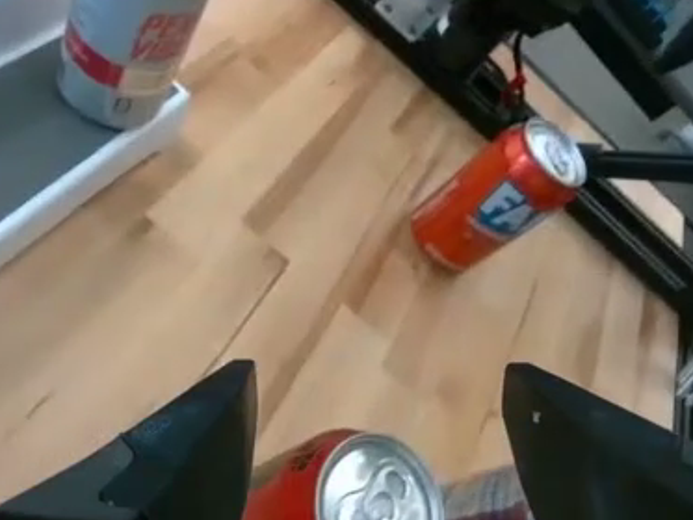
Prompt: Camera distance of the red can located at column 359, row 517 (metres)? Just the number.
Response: 0.202

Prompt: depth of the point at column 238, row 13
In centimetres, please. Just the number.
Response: 48.8

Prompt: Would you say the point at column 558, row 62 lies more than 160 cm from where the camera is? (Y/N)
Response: N

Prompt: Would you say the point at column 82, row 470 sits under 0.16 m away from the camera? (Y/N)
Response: Y

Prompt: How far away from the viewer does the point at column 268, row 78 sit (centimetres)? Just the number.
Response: 47.1

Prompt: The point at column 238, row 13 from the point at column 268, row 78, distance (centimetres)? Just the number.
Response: 6.6

